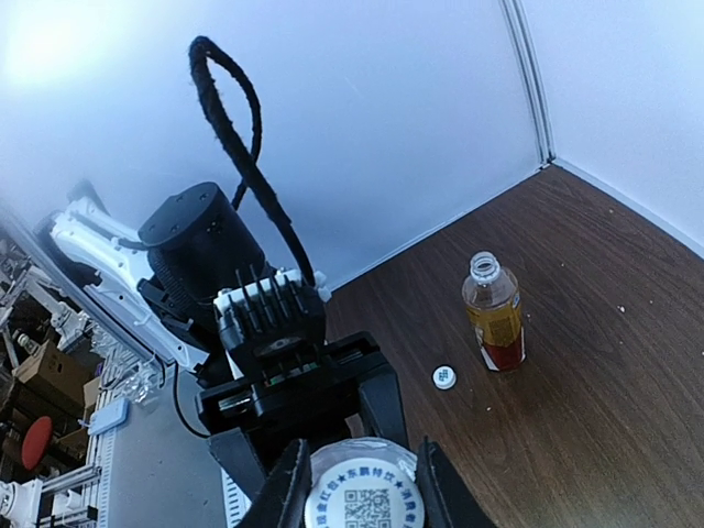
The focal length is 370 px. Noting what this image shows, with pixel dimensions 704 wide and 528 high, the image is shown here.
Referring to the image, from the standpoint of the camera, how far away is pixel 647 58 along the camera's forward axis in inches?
14.30

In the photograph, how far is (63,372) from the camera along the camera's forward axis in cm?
211.1

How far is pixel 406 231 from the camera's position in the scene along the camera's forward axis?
75.9 cm

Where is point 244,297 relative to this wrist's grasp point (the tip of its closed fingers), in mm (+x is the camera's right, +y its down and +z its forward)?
(-38, -43, 24)

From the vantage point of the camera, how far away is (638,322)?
0.404 meters

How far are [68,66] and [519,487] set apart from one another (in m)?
0.855

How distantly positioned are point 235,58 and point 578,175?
0.669 m

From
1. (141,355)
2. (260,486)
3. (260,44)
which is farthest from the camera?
(141,355)

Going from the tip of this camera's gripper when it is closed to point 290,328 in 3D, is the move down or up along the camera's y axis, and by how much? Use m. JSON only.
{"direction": "up", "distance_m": 0.033}

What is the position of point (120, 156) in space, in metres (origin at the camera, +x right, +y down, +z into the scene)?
(-0.392, -0.174, 0.517)

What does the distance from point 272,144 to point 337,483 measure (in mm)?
585

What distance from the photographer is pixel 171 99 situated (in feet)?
1.643

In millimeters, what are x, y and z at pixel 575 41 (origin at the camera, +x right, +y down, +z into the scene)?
(369, -372, 479)

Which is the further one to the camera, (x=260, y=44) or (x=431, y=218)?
(x=431, y=218)

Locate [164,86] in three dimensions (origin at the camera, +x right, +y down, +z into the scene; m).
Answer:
(-0.301, -0.274, 0.486)

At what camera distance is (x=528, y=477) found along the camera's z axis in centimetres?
34.7

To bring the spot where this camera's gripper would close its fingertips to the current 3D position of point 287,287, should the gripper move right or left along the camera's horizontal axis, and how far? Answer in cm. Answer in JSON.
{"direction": "left", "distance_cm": 2.4}

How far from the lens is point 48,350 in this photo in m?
2.105

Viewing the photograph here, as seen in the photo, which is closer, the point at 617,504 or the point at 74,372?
the point at 617,504

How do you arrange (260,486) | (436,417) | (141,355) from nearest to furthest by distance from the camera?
(260,486) < (436,417) < (141,355)

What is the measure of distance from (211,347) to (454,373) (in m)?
0.342

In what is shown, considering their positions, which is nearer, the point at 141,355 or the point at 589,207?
the point at 589,207

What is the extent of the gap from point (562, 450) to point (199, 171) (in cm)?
66.5

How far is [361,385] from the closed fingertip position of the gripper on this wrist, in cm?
7.6

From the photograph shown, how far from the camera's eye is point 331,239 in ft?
2.355

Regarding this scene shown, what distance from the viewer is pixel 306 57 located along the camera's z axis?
53.2 cm

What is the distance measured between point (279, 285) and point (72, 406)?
9.644ft
